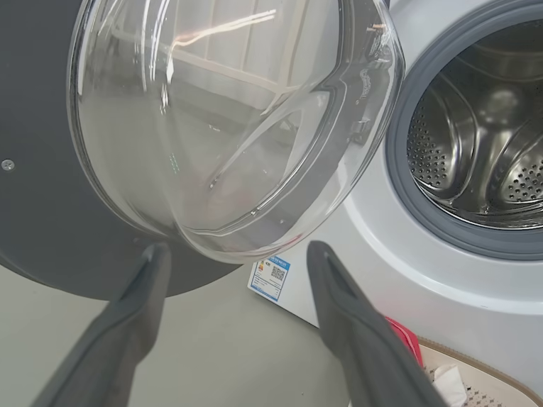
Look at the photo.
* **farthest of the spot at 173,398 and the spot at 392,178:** The spot at 392,178.
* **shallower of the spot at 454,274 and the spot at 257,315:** The spot at 454,274.
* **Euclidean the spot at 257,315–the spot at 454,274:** 37.1 centimetres.
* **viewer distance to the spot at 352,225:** 66.5 centimetres.
